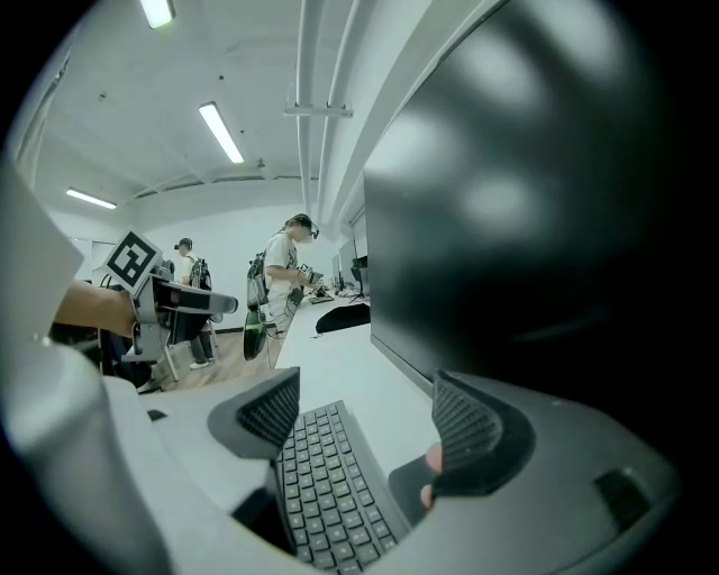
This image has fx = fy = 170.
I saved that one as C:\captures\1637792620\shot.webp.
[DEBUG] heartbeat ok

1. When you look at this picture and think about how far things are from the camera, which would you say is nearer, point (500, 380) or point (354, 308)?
point (500, 380)
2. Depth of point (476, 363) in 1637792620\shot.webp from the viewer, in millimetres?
104 mm
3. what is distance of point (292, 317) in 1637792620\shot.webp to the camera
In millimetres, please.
1222 mm
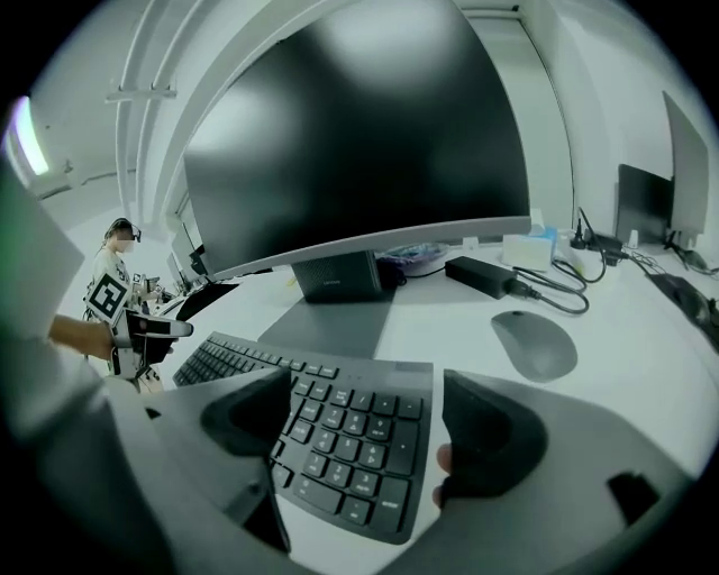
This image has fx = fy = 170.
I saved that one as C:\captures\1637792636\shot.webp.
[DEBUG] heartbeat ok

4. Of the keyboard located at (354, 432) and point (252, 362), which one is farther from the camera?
point (252, 362)
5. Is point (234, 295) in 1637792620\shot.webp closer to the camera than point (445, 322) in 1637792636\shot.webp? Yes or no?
no
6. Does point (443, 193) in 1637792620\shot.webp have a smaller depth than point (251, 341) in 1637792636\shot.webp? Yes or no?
yes
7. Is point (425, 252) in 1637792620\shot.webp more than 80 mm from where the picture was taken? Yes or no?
yes
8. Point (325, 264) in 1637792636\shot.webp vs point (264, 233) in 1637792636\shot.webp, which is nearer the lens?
point (264, 233) in 1637792636\shot.webp
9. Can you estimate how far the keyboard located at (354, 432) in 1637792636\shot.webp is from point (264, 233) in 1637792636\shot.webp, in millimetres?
251 mm
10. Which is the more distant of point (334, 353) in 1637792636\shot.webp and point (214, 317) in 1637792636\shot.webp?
point (214, 317) in 1637792636\shot.webp
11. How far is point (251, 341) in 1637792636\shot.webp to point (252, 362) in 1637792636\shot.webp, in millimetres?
56 mm
